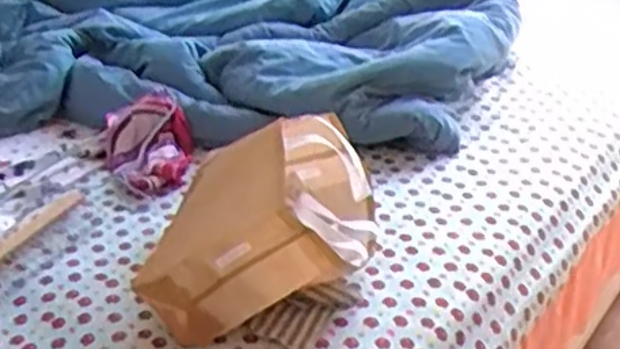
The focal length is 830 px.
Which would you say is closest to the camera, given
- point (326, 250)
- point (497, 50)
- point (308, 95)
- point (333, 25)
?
point (326, 250)

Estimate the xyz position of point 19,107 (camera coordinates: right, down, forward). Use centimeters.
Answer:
(-61.3, -14.0, 173.6)

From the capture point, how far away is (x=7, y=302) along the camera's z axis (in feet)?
3.901

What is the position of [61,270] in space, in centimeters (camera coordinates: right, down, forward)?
(-38.0, 14.7, 126.4)

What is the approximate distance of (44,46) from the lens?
170.9 cm

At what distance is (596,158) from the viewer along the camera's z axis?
157.1cm

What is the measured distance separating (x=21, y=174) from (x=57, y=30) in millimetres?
478

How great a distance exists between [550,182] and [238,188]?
66.8 cm

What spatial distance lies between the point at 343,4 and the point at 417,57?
40.0 centimetres

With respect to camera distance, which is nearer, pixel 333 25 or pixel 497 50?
pixel 497 50

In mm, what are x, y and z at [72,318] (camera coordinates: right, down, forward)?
(-337, 204, 1174)

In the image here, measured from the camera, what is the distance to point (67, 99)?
1.608m

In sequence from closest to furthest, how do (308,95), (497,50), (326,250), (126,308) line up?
(326,250)
(126,308)
(308,95)
(497,50)

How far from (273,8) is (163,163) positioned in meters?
0.577

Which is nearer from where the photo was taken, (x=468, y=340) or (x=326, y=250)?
(x=326, y=250)

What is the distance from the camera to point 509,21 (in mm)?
1726

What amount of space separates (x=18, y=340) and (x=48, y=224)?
0.717 feet

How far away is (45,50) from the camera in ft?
5.612

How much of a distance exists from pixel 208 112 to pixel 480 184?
1.728 feet

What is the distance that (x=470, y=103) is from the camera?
5.467 feet

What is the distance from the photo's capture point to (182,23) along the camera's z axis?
1848 mm

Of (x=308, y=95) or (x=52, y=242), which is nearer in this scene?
(x=52, y=242)

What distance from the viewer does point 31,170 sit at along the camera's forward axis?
1.467m
